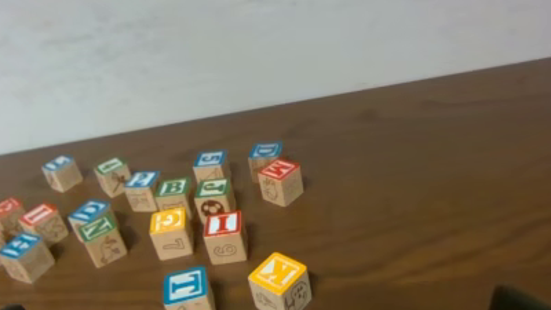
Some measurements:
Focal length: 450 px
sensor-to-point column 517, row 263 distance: 0.314 m
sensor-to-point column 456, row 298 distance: 0.295 m
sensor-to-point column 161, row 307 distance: 0.328 m
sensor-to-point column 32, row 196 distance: 0.516 m
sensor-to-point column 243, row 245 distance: 0.352 m
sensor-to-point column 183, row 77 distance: 0.598 m
